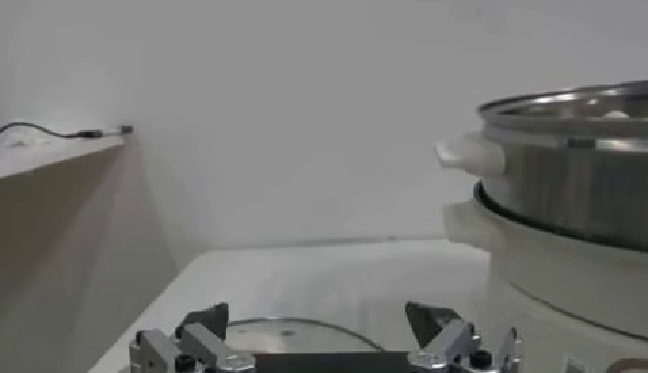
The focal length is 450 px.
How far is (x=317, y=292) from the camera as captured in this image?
1.818ft

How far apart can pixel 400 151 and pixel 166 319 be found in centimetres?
40.5

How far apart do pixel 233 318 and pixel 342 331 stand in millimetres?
136

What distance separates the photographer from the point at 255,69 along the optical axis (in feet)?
2.206

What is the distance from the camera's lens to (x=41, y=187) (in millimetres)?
742

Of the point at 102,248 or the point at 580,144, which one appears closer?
the point at 580,144

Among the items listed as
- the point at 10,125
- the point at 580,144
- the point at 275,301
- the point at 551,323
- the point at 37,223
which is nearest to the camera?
the point at 580,144

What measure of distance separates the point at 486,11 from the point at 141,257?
658mm

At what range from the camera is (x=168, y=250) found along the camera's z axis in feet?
2.456

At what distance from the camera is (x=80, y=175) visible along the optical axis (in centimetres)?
73.2

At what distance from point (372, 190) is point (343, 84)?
165mm

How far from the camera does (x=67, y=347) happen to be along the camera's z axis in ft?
2.651

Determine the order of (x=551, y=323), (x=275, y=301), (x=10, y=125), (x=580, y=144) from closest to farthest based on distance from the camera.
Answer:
1. (x=580, y=144)
2. (x=551, y=323)
3. (x=275, y=301)
4. (x=10, y=125)

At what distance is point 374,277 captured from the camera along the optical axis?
1.921ft

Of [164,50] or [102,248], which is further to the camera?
[102,248]

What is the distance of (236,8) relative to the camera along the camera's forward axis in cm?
65.5

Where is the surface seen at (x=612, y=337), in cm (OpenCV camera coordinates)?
(17.2, 9.0, 27.2)

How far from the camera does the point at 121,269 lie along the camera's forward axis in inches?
30.04

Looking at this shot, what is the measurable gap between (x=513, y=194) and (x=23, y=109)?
0.765 metres

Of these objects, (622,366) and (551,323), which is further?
(551,323)

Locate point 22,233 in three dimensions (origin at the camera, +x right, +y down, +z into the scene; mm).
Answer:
(-545, 85, 762)

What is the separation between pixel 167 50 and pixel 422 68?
0.383 m

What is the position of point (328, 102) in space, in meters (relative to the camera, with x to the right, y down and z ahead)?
(0.006, -0.125, 0.674)
